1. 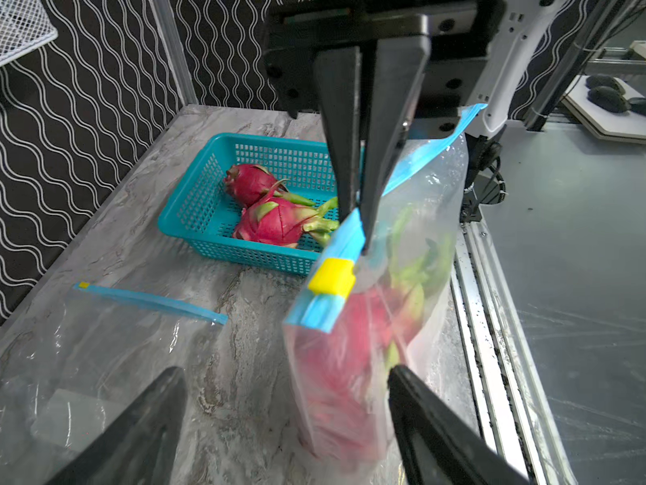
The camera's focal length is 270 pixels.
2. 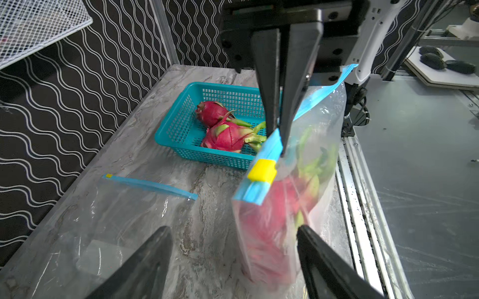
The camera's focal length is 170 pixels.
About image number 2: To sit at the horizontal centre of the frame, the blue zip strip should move right.
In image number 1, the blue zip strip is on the left.
